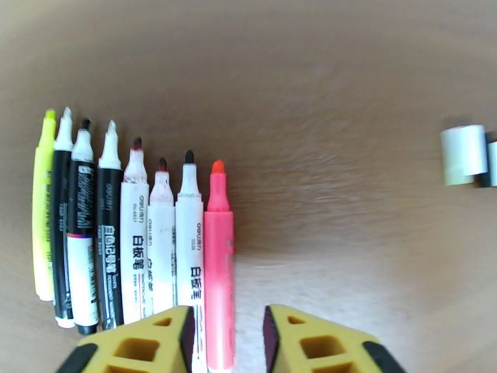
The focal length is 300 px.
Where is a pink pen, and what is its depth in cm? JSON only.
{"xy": [219, 260], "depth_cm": 14.7}
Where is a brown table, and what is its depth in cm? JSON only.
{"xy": [318, 46], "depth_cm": 17.0}
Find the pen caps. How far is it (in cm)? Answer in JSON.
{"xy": [464, 153], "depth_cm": 14.7}
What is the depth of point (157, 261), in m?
0.145
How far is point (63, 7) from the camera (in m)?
0.185
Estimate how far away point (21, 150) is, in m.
0.173
